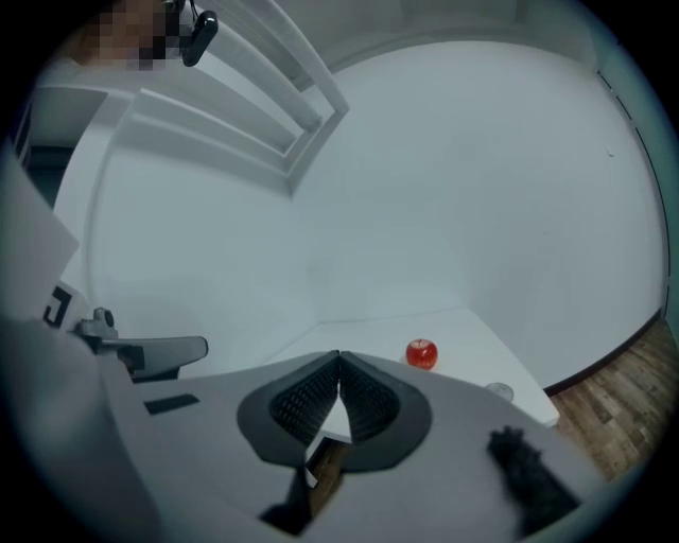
Prompt: Depth estimate for the spot at <364, 406>, please. (in mm) Digits only.
Response: 75

Prompt: Depth of the spot at <384, 338> from the viewer? (in mm) Digits only.
Response: 575

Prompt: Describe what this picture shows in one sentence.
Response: A wide-angle view over a gripper shows a white table with a red apple and a small clear round object on it, with plain pale walls behind.

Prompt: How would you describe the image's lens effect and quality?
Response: The view has strong fisheye distortion with dark corners, and the image looks slightly soft.

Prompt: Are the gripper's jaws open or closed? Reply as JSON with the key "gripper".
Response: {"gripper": "closed"}

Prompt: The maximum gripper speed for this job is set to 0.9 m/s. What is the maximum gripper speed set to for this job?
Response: The maximum gripper speed is set to 0.9 m/s.

